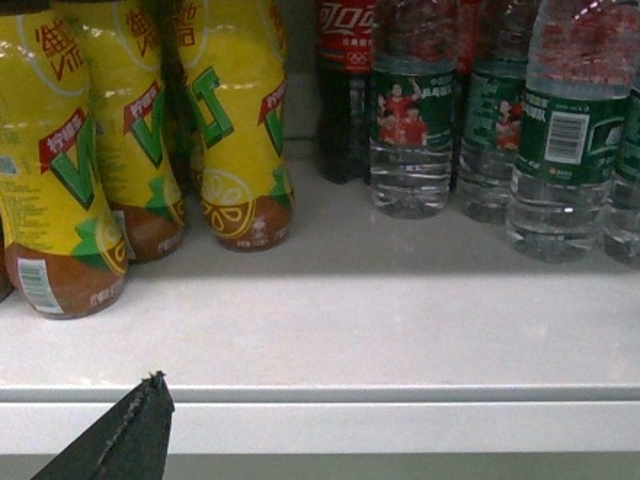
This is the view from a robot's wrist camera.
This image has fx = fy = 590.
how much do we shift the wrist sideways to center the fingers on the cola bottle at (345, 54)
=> 1.3 cm to the left
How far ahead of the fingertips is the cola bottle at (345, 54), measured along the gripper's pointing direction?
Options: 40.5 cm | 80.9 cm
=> 40.5 cm
